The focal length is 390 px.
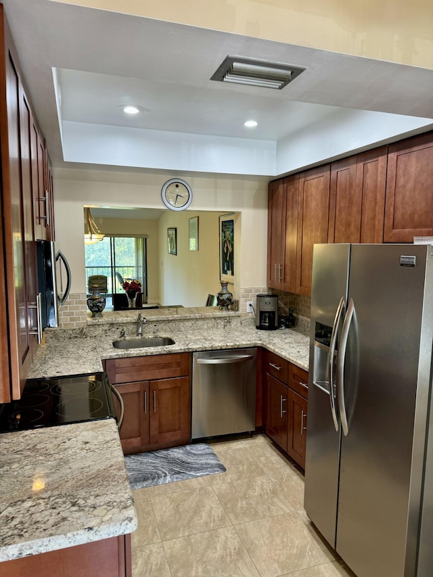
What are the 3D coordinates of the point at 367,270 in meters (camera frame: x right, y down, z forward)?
(0.71, -0.09, 1.85)

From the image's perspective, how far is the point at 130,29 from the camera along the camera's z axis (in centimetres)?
116

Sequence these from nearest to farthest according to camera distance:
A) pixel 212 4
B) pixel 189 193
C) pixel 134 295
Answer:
pixel 212 4 < pixel 189 193 < pixel 134 295

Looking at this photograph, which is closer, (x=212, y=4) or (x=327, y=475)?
(x=212, y=4)

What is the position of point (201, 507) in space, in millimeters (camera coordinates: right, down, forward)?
(-96, 1444, 2594)

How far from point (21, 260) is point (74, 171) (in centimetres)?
237

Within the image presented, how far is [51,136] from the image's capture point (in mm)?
2275

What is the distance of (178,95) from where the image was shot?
243cm

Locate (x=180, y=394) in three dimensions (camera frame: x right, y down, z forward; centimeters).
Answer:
(-30, 88, 326)

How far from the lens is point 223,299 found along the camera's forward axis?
3.96 m

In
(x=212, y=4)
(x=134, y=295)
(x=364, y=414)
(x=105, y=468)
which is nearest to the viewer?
(x=212, y=4)

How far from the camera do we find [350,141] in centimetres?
257

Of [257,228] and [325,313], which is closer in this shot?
[325,313]

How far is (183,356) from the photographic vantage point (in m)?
3.22

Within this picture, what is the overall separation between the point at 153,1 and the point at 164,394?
106 inches

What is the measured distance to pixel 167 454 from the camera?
3217 millimetres

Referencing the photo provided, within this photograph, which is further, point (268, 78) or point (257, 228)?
point (257, 228)

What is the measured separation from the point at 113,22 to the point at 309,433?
2.24 m

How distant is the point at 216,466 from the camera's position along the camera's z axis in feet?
10.1

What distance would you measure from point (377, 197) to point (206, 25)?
5.53 ft

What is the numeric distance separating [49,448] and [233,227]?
10.6 ft

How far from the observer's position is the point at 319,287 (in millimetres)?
2242

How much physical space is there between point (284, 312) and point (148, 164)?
1.96 metres
